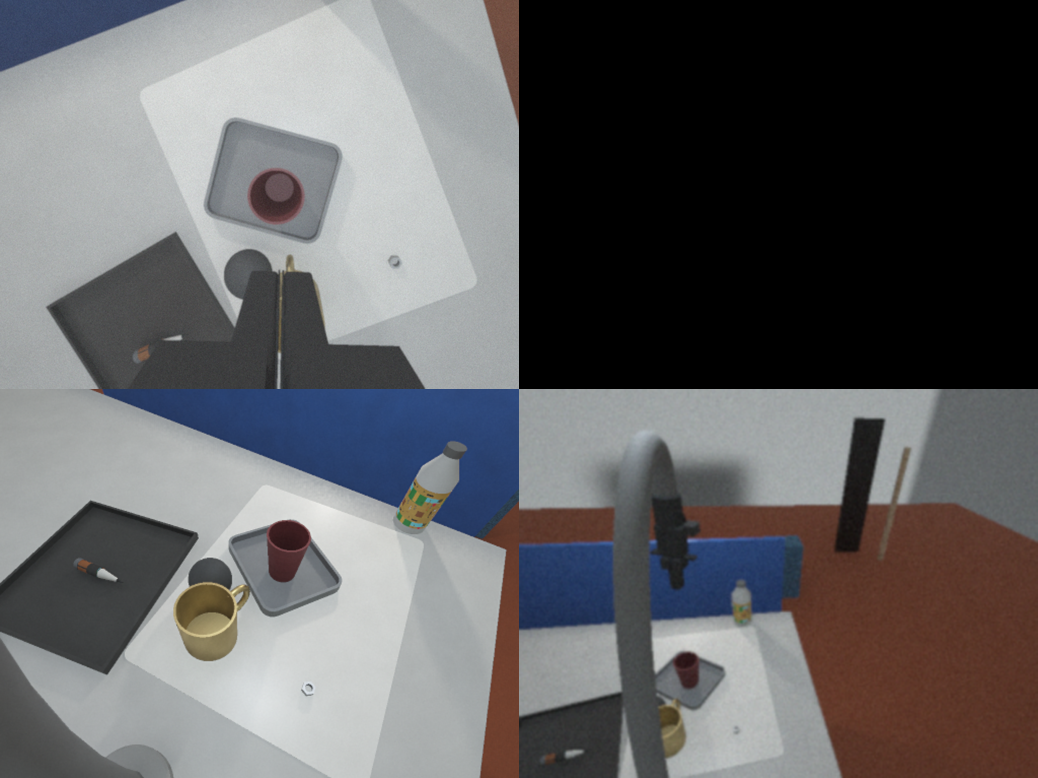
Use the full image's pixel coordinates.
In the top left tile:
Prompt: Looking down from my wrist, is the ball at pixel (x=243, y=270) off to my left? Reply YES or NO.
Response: YES

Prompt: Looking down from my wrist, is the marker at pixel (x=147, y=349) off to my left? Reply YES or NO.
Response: YES

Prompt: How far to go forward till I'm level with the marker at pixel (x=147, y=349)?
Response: 31.6 cm more.

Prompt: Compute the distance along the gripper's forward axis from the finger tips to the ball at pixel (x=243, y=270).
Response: Something like 26.4 cm.

